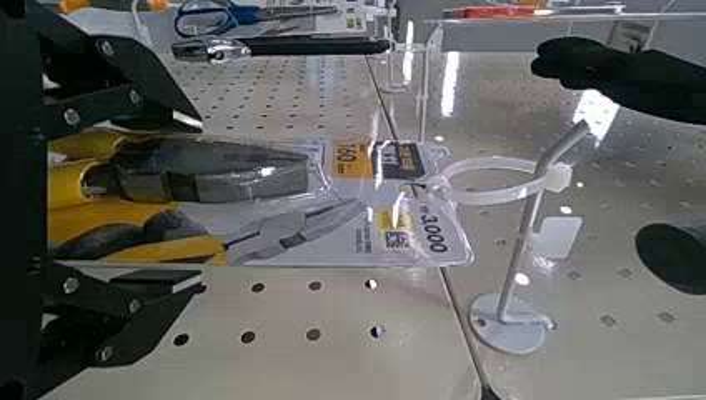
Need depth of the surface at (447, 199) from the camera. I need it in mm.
Approx. 113 mm
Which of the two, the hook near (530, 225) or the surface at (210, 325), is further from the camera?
The surface at (210, 325)
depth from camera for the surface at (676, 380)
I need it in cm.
Approx. 14.6 cm
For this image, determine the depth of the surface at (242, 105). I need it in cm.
Approx. 39.7 cm
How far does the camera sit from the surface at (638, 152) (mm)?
Approx. 314 mm
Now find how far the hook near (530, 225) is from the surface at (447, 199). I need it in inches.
Approx. 1.5 in
